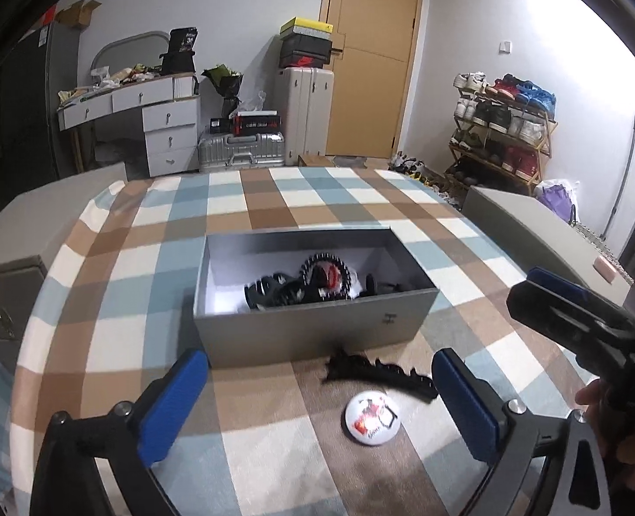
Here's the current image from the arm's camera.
**Question:** Between the point at <138, 344> and the point at <314, 49>, what's the distance in centimeters?
**Answer:** The straight-line distance between the point at <138, 344> and the point at <314, 49> is 181.9 centimeters.

**Question:** Distance between the point at <181, 165> and the point at <263, 284> please
In centimeters, please.
**Answer:** A straight line from the point at <181, 165> to the point at <263, 284> would be 158.4 centimeters long.

**Question:** What distance separates the point at <351, 439> from the point at <403, 52> in centimeters?
**Answer:** Between the point at <351, 439> and the point at <403, 52>, the distance is 266.2 centimeters.

**Question:** Which is farther from the spot the photo was taken from, the point at <351, 439> or the point at <403, 52>?
**Answer:** In this photo, of the point at <351, 439> and the point at <403, 52>, the more distant one is the point at <403, 52>.

**Question:** How far is the point at <181, 165> from where the picture was taken in centimeters?
**Answer:** The z-distance from the camera to the point at <181, 165> is 145.9 centimeters.

**Question:** From the camera's point of view, which is nearer: the point at <263, 284> or the point at <363, 218>?
**Answer:** Looking at the point at <263, 284> and the point at <363, 218>, the camera sits closer to the point at <263, 284>.

